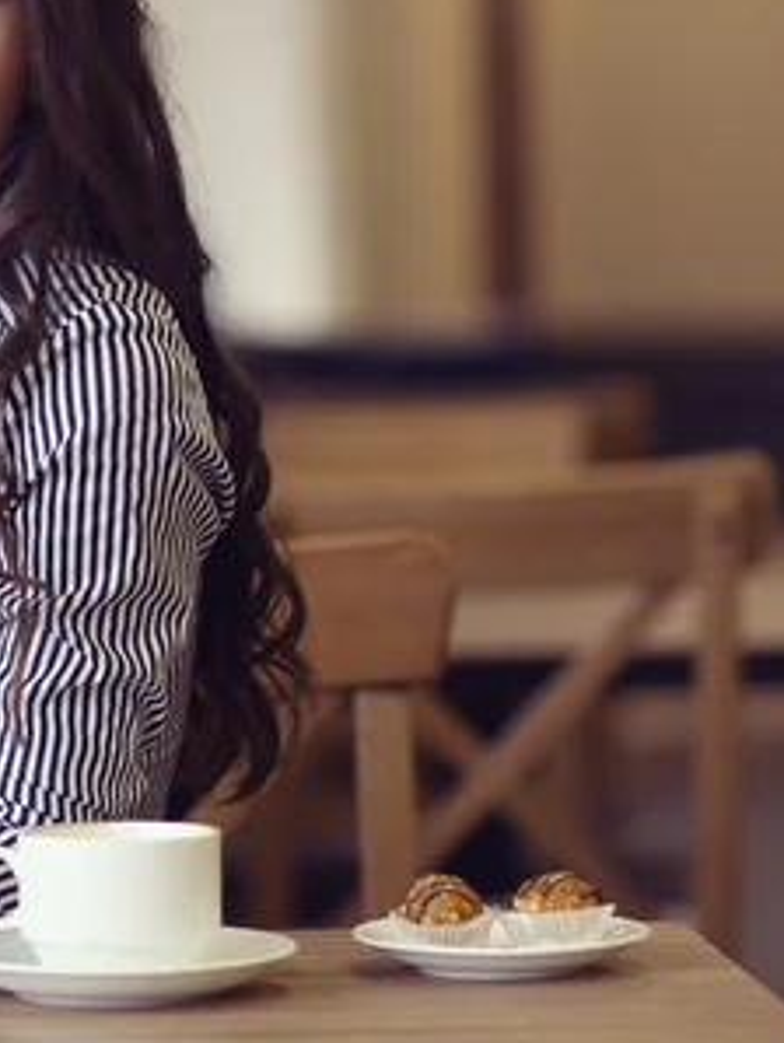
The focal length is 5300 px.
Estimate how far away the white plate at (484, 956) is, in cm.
230.0
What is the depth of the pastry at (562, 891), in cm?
235.8
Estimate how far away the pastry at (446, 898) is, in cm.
234.2
